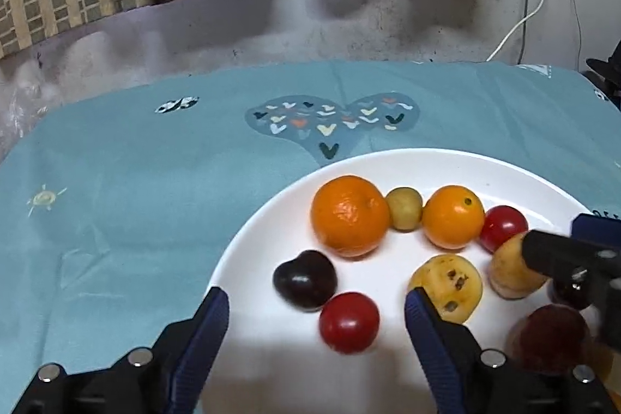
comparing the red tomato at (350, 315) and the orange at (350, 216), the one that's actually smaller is the red tomato.
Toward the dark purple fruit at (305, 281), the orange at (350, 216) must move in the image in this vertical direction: down.
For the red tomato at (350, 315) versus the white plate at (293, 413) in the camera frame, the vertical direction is up.
